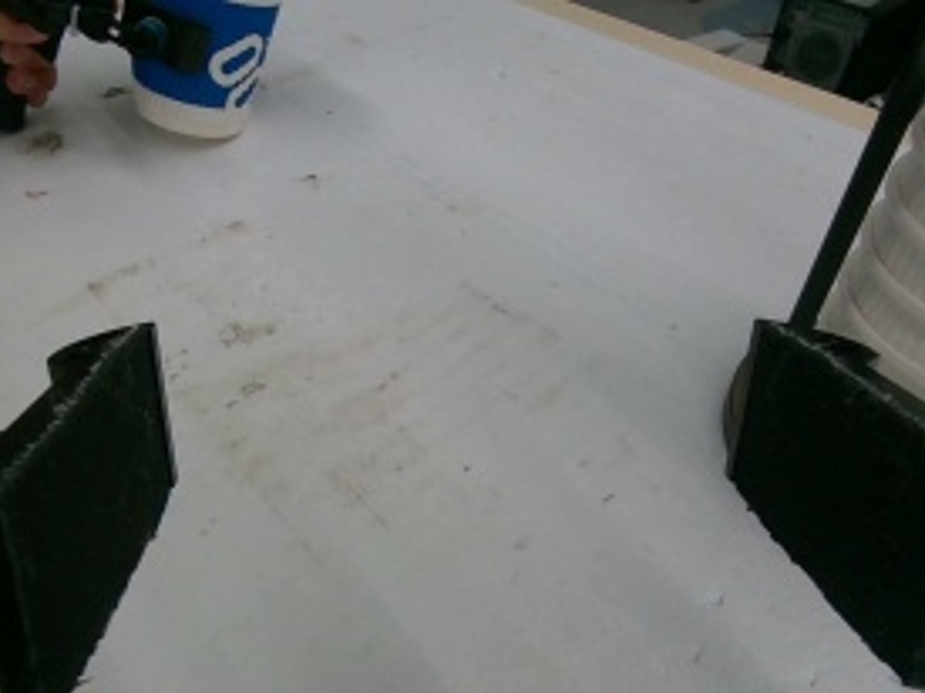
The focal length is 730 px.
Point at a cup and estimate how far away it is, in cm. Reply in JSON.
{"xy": [193, 99], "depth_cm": 36.4}
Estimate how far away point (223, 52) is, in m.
0.350
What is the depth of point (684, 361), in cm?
26.5
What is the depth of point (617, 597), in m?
0.202
